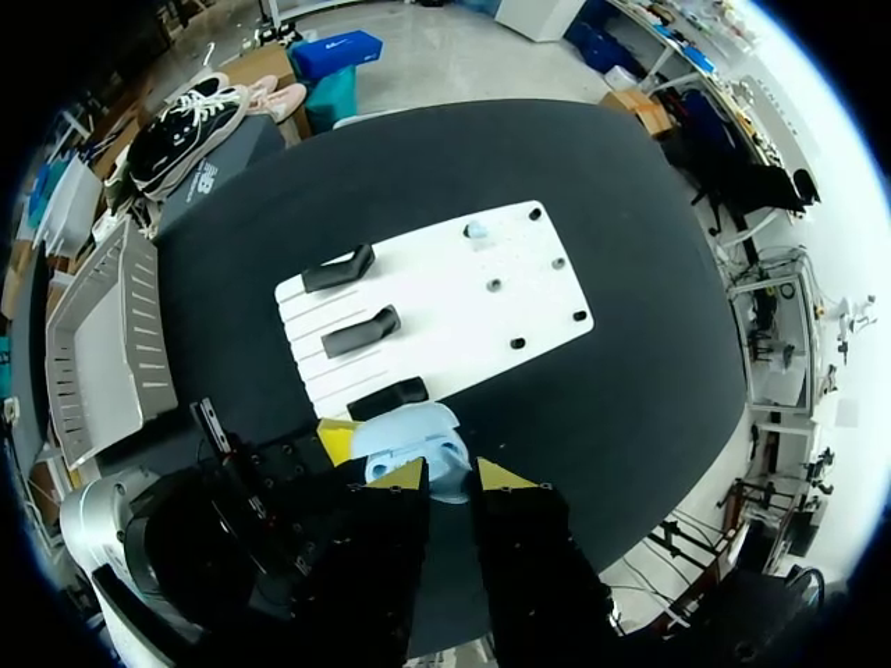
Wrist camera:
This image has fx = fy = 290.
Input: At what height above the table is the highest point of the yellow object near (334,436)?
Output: 0.139 meters
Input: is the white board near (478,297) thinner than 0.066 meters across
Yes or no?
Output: No
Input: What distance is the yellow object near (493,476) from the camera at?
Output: 0.097 meters
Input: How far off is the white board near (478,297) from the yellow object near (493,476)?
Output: 0.204 meters
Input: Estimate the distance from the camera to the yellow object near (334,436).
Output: 0.129 meters
